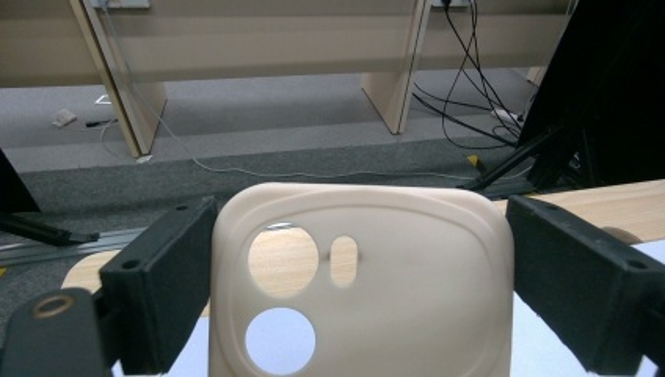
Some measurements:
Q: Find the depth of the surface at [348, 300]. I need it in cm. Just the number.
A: 8.9
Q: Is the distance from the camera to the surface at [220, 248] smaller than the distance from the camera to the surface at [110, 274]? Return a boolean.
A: false
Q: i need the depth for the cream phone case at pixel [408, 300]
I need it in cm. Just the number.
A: 8.9
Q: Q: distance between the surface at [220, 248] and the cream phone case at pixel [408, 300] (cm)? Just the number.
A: 5.1
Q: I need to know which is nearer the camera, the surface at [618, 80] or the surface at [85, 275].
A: surface at [85, 275]
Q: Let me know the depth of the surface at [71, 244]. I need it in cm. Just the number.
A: 108.4
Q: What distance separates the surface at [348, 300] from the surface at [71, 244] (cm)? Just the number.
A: 131.2
